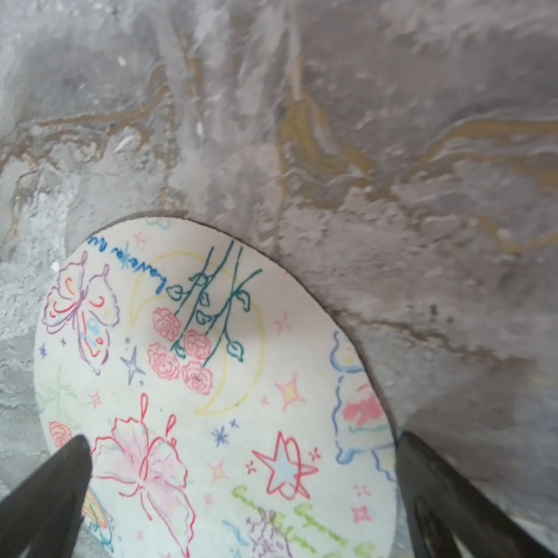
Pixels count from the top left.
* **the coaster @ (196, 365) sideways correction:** left: 2 centimeters
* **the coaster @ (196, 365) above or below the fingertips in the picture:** above
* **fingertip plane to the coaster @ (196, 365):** 3 centimeters
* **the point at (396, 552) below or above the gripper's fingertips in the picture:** below
